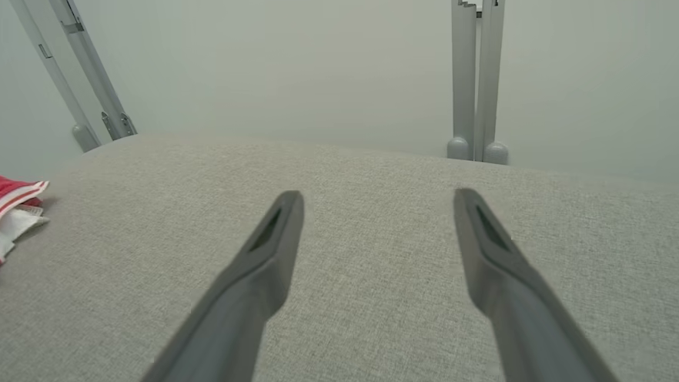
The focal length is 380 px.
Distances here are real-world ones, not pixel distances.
**Please compute the straight-line distance between the spot at (509, 120) and the spot at (197, 76).**
72.4cm

**Please compute the straight-line distance between the spot at (369, 30) and the spot at (202, 261).**
51.1cm

**Please compute the straight-line distance between the spot at (122, 60) and the spot at (104, 376).**
102.1cm

**Which object lies further away from the lens, the spot at (104, 376) or the spot at (122, 60)?**
the spot at (122, 60)

